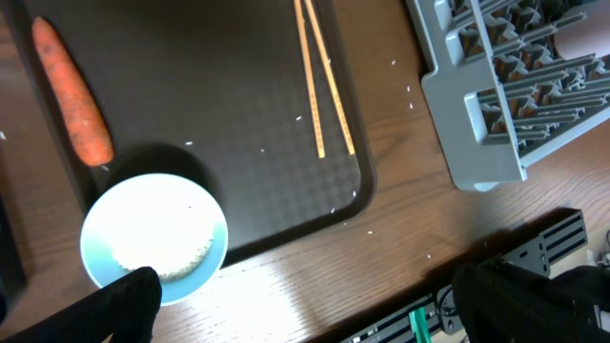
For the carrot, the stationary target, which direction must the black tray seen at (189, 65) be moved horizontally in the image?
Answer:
left
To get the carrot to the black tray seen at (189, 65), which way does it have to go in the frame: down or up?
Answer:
up
